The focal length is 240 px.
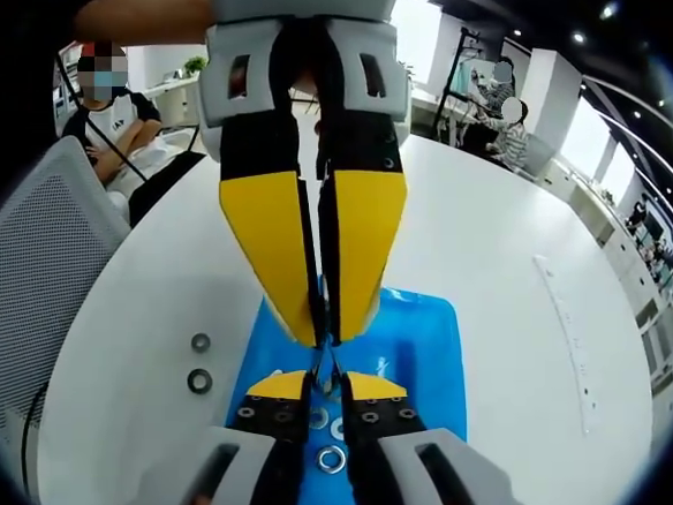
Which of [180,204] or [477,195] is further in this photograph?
[477,195]

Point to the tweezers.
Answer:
(325,363)

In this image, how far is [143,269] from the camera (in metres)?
0.187

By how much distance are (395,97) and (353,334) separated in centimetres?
7.7

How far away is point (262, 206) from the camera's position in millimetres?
58

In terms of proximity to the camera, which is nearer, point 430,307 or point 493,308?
point 430,307

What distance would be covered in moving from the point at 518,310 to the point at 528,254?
0.487ft

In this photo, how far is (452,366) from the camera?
12.4 centimetres

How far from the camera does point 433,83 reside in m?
2.984

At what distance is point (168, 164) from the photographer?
0.677 metres

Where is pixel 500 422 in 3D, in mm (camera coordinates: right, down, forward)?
(142, 141, 132)

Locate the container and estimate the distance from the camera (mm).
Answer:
(431, 351), 151 mm

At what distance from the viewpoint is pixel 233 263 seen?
0.212 meters

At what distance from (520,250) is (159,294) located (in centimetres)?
47.5

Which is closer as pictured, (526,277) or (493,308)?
(493,308)

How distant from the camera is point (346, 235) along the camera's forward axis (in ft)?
0.205

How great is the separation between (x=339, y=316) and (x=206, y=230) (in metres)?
0.228

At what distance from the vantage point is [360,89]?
6.8 cm

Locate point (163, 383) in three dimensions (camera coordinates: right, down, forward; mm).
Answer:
(-125, 93, 123)
